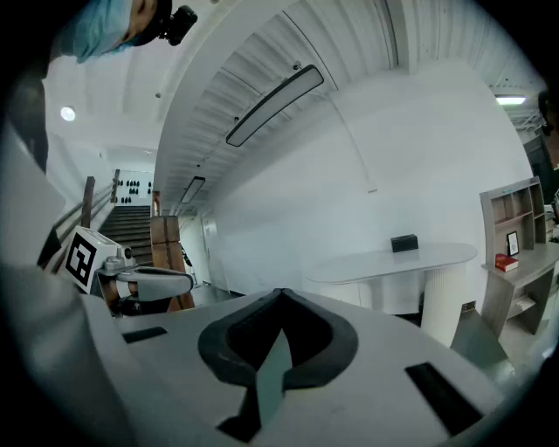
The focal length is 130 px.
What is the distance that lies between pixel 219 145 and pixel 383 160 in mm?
2142

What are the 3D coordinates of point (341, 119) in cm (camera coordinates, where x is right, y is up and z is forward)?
(63.2, 111.1, 110.9)

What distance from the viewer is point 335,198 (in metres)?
1.240

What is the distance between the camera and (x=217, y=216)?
9.523ft

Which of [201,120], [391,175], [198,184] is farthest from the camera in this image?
[198,184]

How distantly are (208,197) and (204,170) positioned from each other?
1.081 m

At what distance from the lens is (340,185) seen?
1.204 meters

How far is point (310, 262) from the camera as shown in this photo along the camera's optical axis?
1.453 metres

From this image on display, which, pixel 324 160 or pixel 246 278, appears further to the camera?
pixel 246 278

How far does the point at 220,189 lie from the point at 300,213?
2.122 meters

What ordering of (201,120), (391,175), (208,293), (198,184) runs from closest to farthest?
(391,175)
(201,120)
(198,184)
(208,293)

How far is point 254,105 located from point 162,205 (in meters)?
3.503

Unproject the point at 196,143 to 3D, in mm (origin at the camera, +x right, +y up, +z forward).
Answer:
(-1262, 1193, 1577)

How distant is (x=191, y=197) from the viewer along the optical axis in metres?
2.580

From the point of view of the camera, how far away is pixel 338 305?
0.261 ft

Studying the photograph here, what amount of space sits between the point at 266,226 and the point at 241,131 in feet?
4.057

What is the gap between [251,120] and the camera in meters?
1.082

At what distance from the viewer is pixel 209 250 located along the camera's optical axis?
3367 mm

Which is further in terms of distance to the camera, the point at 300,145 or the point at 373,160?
the point at 300,145

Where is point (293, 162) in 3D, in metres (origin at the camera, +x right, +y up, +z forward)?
(0.144, 0.751, 1.528)

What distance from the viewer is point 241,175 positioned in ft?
7.286

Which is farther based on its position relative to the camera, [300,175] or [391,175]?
[300,175]

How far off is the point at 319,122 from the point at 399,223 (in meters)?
1.347
